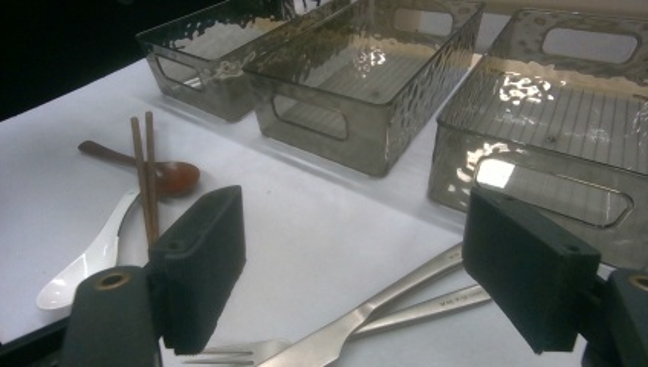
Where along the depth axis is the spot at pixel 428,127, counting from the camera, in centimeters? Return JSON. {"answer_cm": 34.9}
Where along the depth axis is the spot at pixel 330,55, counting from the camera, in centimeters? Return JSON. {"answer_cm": 42.6}
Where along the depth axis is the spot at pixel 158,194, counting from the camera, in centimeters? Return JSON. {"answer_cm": 30.6}
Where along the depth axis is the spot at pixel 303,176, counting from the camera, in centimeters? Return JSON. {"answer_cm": 31.3}
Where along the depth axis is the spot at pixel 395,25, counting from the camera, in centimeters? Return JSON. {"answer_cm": 46.3}
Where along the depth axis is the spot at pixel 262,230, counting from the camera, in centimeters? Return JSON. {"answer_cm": 27.1}
